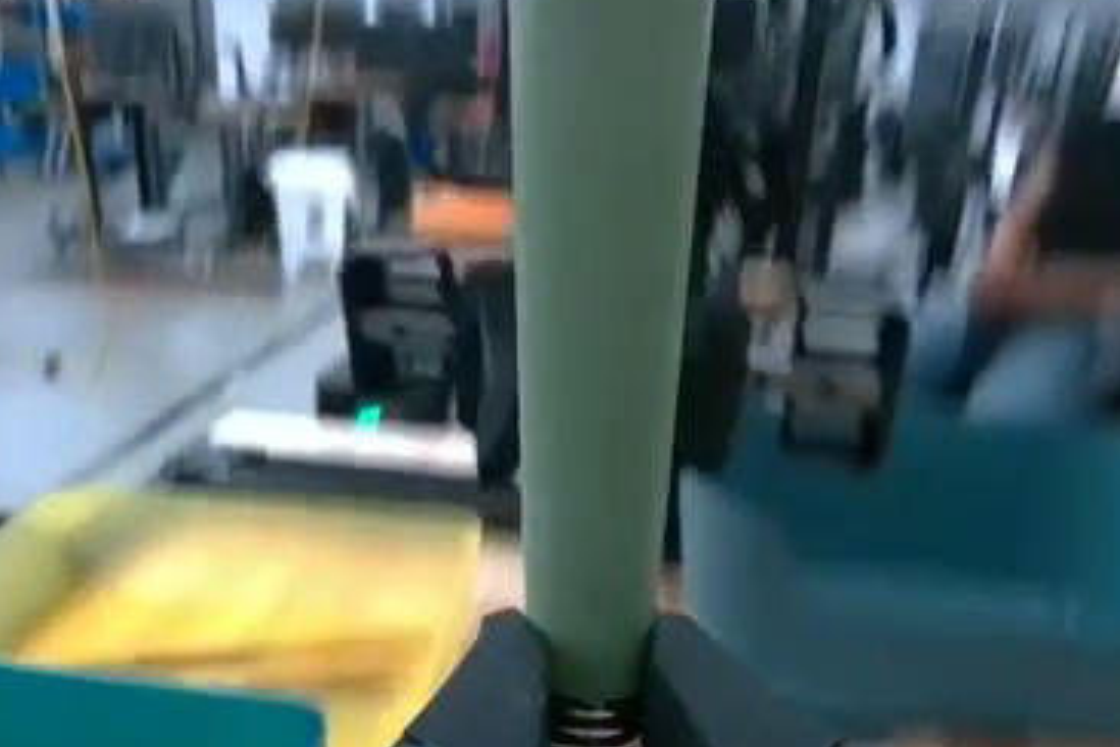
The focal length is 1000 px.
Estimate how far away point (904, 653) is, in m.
0.478
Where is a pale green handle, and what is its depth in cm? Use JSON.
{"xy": [613, 267], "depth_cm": 7.9}
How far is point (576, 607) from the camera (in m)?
0.091
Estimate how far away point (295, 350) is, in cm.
434.5
